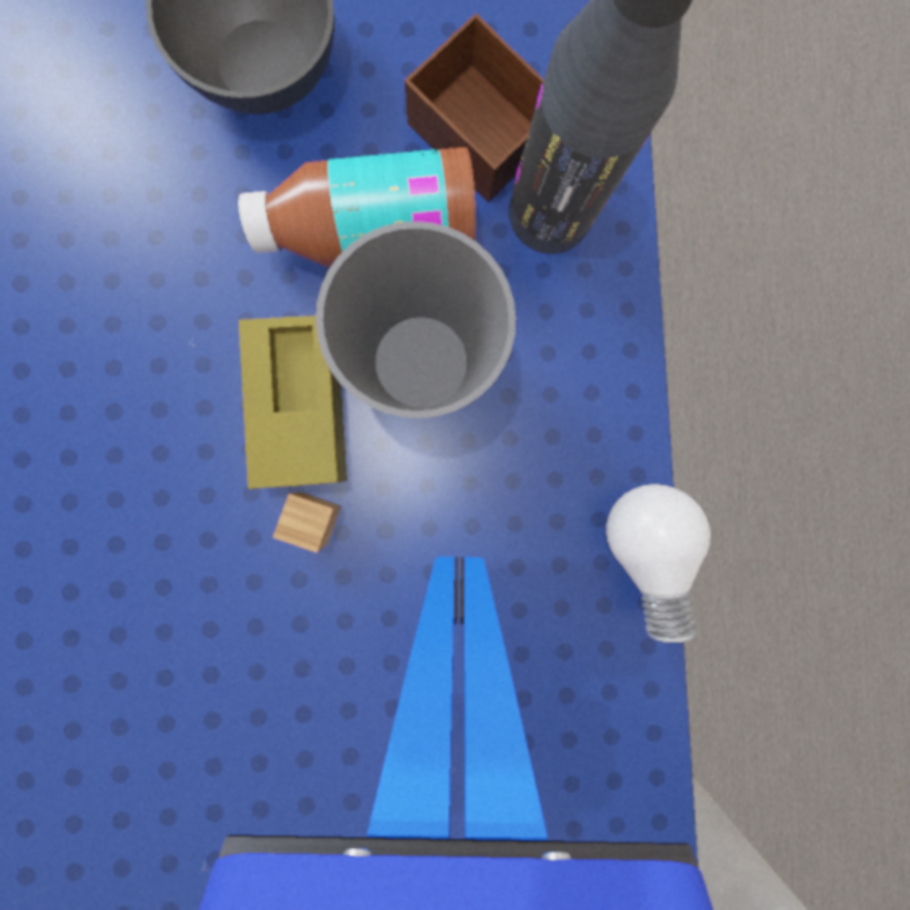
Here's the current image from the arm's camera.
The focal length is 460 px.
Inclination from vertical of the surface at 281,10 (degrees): 52
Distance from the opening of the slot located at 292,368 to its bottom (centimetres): 1
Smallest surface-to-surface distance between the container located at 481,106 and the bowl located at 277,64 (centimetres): 5
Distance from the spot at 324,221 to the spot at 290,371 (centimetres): 8
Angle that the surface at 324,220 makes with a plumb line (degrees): 56
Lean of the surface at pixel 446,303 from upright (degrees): 9
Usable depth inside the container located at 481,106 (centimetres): 3
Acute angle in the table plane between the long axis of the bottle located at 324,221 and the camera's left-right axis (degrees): 8
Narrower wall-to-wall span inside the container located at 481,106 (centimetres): 5
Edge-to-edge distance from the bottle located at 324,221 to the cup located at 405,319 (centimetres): 2
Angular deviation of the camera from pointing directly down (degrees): 4
